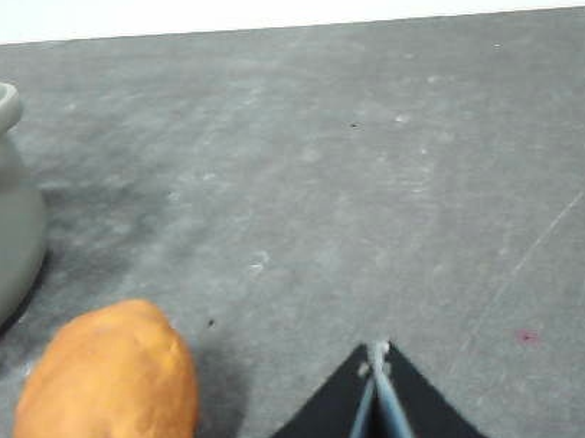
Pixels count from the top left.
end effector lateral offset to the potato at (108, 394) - 9.2 cm to the left
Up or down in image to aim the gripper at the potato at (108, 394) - Down
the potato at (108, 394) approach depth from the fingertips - 7.5 cm
